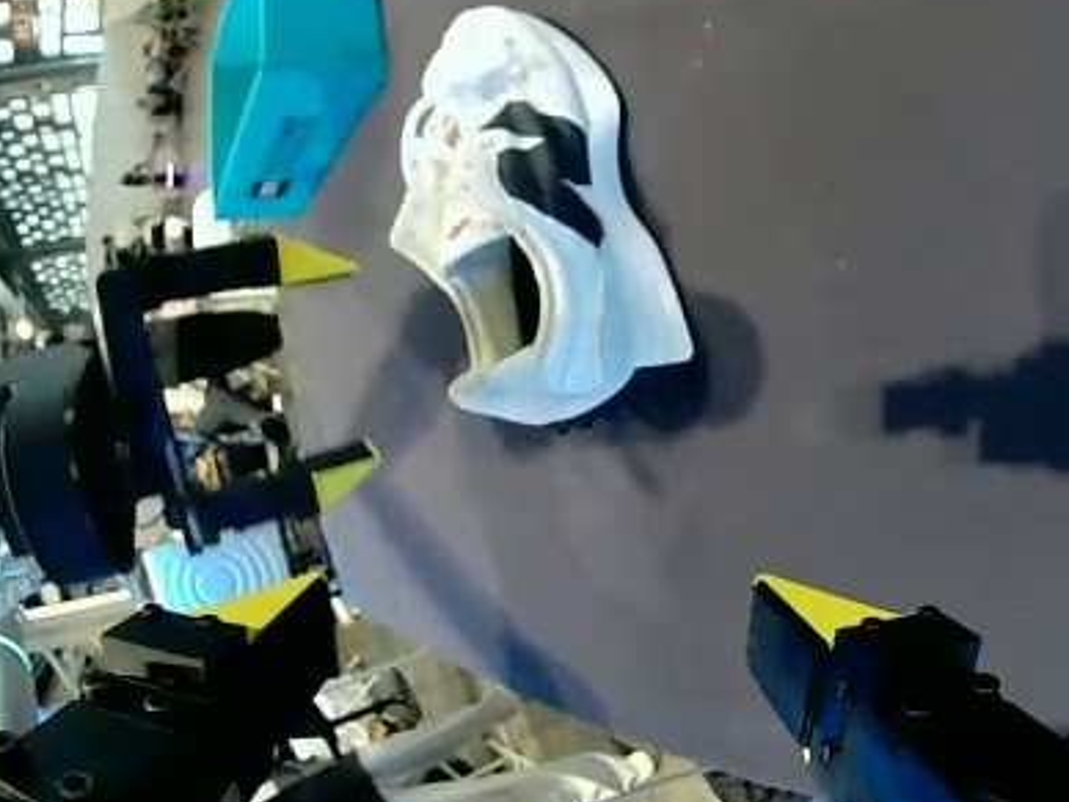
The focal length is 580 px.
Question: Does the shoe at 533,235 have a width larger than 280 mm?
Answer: no

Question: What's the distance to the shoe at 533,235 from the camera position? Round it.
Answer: around 27 cm

